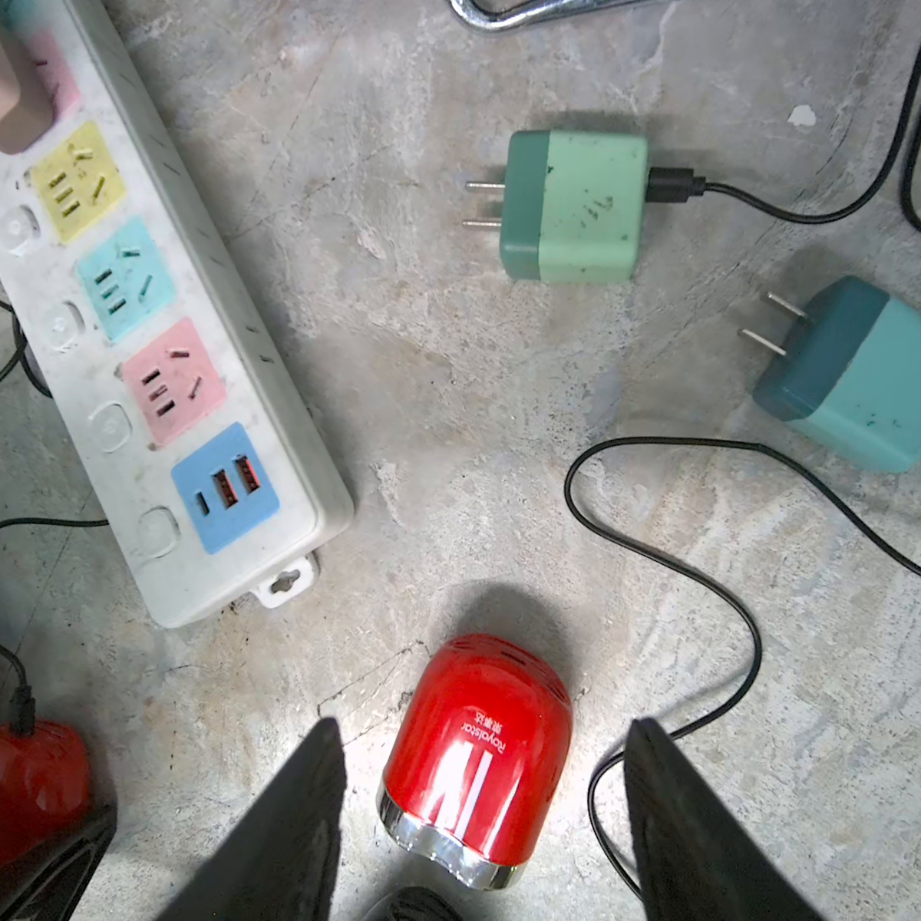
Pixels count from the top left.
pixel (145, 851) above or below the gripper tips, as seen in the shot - below
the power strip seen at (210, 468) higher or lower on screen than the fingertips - higher
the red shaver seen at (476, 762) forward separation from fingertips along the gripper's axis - 47 millimetres
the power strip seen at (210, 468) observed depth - 187 millimetres
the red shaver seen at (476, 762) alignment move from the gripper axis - left: 1 millimetre and down: 71 millimetres
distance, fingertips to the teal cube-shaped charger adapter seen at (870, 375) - 152 millimetres
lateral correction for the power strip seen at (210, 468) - left
